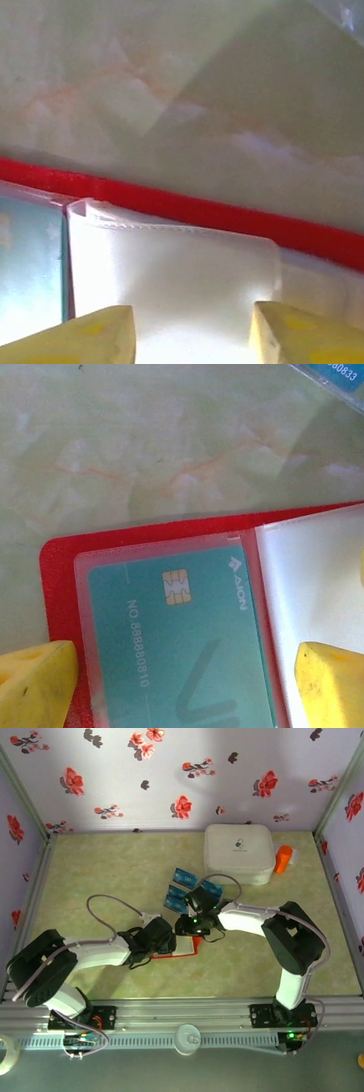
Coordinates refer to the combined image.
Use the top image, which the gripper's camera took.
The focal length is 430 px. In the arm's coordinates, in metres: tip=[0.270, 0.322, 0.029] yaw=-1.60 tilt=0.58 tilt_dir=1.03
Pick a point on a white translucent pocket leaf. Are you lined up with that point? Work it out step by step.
White translucent pocket leaf: pixel (173, 271)
Where the gripper would land: (214, 304)
Gap right in the picture ≈ -0.010 m
Gap up in the picture ≈ 0.007 m
Picture right, in the arm's axes = (cos(yaw), sin(yaw)) = (cos(-1.60), sin(-1.60)) = (-0.029, -1.000)
Picture up, in the arm's axes = (-sin(yaw), cos(yaw)) = (1.000, -0.029)
Move = gap right × picture right + gap up × picture up = -0.010 × (-0.029, -1.000) + 0.007 × (1.000, -0.029) = (0.007, 0.010) m
Target = tip + move = (0.270, 0.322) + (0.007, 0.010) = (0.277, 0.332) m
Distance to move = √(0.007² + 0.010²) = 0.012 m
Lined up (within 0.02 m)? 0.012 < 0.02, so yes
